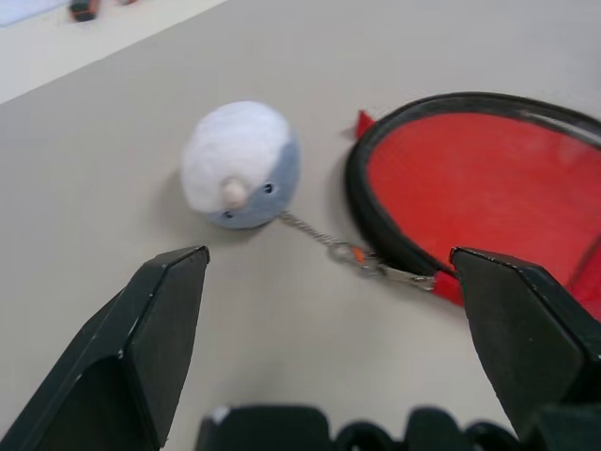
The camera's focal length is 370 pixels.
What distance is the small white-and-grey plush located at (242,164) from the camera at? 7.9 inches
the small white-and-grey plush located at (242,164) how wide 2.7 inches
